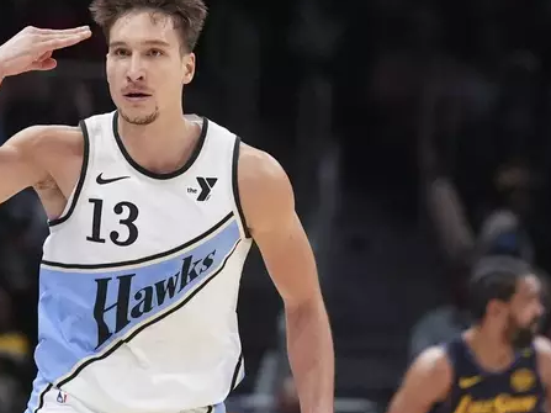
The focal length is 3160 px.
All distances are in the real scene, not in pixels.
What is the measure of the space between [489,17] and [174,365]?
620 inches

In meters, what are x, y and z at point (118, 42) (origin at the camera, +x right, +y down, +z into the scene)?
(-0.42, -0.44, 8.43)

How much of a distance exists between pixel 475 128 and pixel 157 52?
45.8 ft

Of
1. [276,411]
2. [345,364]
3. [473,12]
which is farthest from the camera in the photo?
[473,12]

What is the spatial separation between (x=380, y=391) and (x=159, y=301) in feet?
35.7

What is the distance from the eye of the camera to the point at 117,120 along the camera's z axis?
873cm

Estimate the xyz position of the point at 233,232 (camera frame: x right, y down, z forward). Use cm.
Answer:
(-12, 7, 869)

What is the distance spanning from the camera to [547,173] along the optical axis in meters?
22.2

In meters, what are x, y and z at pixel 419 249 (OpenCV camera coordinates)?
(1.00, 0.30, 22.00)

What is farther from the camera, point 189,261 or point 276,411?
point 276,411

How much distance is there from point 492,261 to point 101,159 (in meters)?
5.32

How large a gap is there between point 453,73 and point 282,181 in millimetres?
14558

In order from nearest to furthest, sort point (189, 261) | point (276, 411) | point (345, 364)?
point (189, 261) < point (276, 411) < point (345, 364)

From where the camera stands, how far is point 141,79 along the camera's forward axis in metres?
8.34

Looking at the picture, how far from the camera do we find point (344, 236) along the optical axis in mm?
22009

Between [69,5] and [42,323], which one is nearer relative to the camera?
[42,323]

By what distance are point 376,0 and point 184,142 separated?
1459cm

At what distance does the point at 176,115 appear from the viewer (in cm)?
869

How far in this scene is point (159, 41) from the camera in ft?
27.7

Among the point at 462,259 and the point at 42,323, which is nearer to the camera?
the point at 42,323

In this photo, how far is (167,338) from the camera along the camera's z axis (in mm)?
8528

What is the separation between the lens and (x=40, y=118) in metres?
19.9

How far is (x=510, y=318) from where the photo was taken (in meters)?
13.1
